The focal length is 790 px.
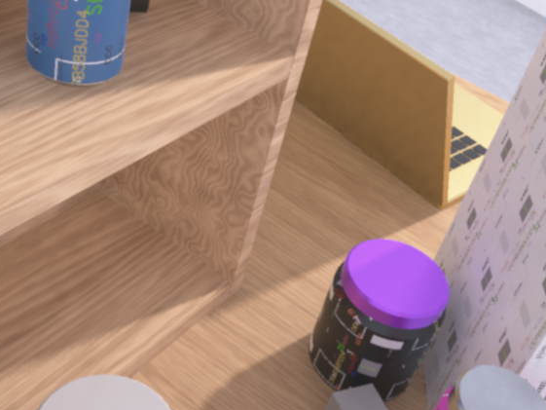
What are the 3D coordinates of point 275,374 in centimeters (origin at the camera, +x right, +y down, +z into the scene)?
(0.2, 12.9, 60.2)

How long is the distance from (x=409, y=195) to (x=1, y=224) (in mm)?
540

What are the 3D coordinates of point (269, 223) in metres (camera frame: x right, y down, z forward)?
(-0.004, 0.017, 0.736)

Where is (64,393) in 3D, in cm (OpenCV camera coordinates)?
(-11.4, 10.3, 43.0)

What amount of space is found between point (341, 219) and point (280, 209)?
60mm

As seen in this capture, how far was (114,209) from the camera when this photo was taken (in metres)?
0.678

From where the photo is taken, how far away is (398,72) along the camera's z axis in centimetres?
68.8

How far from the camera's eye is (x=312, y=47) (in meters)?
0.789

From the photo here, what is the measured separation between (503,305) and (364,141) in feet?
1.200

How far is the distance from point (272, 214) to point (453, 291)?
20.6cm

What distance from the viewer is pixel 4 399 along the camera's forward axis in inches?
20.26

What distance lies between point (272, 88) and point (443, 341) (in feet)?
0.778

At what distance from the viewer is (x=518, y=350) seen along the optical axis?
477mm

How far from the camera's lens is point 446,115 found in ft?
2.212

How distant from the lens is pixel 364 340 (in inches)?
21.88

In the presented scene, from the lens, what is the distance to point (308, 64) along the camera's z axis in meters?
0.827

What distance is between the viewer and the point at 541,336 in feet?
1.481
